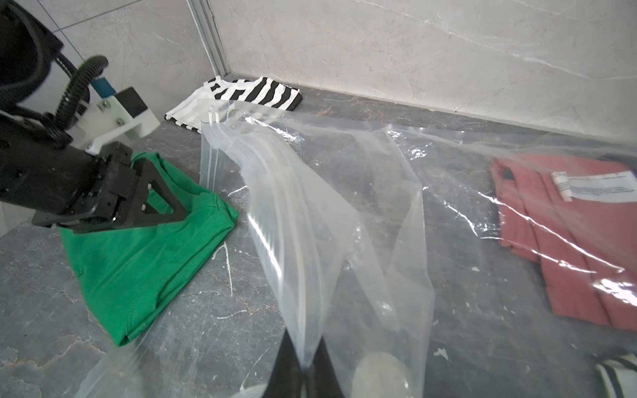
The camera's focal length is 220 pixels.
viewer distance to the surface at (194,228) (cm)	27.8
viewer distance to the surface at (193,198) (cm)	30.4
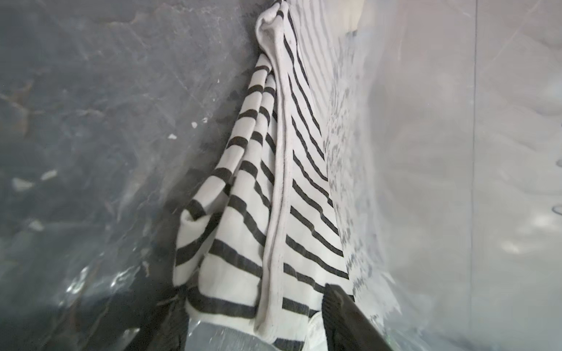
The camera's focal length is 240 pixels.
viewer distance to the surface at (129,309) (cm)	7.5
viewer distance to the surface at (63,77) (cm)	6.0
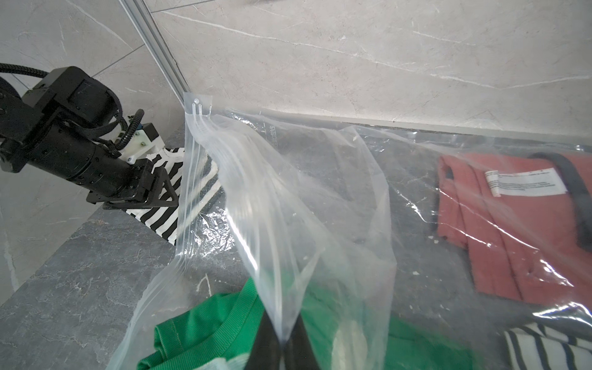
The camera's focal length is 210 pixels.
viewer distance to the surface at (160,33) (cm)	54.1
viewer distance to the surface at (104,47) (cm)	47.5
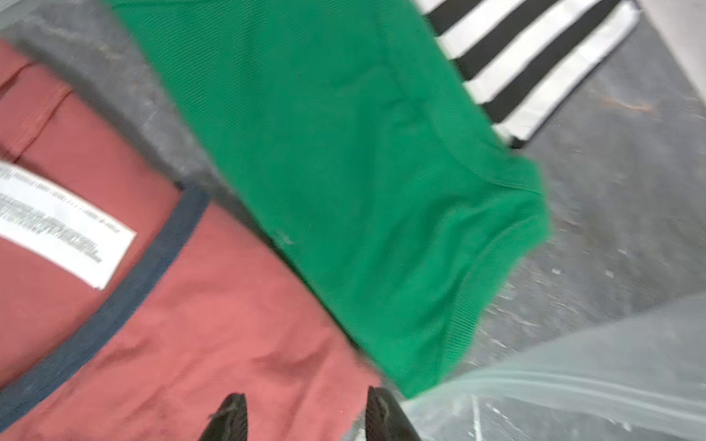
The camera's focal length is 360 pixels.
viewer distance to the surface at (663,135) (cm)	39.2
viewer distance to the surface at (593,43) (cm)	35.7
